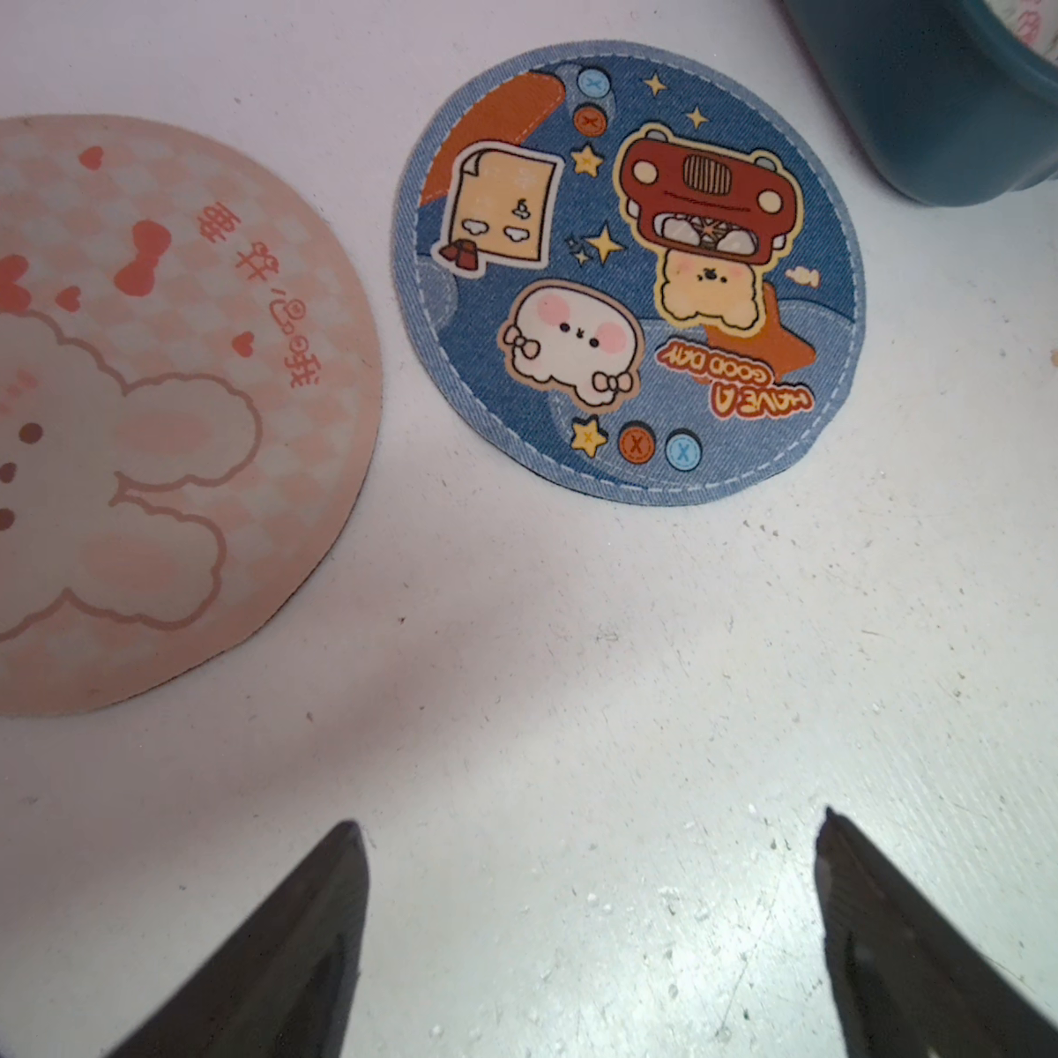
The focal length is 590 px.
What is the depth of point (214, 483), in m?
0.182
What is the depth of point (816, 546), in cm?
21.5
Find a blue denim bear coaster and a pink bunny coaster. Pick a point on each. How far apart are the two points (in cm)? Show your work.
Blue denim bear coaster: at (629, 277), depth ≈ 22.2 cm
Pink bunny coaster: at (37, 412), depth ≈ 17.8 cm
Difference in the image plane ≈ 18.9 cm
Depth difference = 22.2 - 17.8 = 4.4 cm
Straight-line distance = √(difference in the image plane² + depth difference²) = √(18.9² + 4.4²) = 19.4 cm
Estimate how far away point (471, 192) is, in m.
0.218
